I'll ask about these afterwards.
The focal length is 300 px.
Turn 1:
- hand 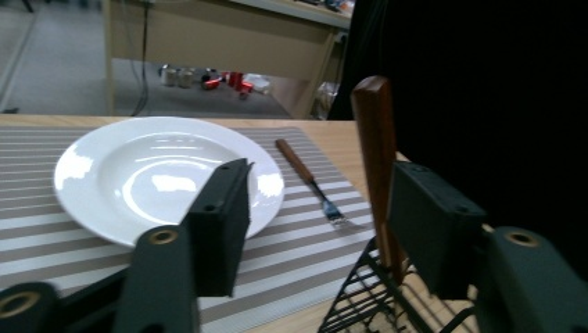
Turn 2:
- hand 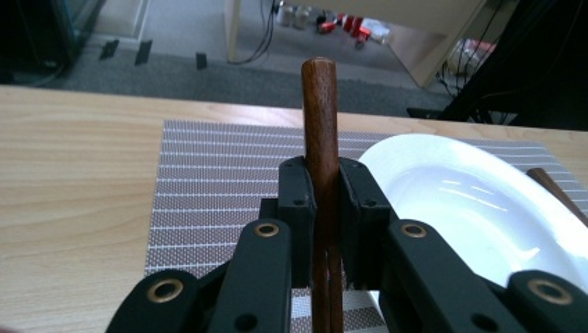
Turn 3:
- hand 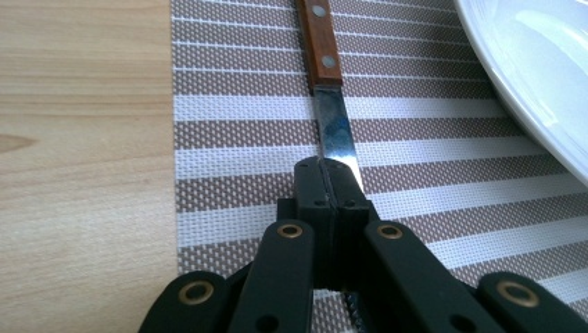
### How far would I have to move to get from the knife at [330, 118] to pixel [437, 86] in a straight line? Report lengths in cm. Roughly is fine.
7

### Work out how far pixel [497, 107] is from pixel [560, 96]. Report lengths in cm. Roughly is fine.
5

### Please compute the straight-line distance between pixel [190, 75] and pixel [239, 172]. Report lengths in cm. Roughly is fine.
5

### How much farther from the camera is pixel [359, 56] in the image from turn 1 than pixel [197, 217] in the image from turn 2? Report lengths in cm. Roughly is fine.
126

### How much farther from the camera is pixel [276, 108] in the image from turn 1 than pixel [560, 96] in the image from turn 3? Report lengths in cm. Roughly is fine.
213

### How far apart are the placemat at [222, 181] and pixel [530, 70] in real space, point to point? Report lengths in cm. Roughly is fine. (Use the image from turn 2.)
151

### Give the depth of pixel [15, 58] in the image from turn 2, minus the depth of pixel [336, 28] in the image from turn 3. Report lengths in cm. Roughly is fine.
95

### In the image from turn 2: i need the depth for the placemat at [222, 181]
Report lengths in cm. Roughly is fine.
23

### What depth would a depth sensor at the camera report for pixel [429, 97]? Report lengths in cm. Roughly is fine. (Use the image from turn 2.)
184

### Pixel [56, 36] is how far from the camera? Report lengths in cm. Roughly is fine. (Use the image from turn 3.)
11

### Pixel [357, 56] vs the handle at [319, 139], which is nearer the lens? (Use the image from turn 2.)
handle at [319, 139]

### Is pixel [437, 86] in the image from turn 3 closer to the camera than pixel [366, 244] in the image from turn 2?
No

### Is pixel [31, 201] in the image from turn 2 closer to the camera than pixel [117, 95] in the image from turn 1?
Yes

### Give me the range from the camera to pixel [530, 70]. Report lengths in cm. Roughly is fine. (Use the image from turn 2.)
124

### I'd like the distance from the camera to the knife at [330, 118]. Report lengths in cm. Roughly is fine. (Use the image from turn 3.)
13

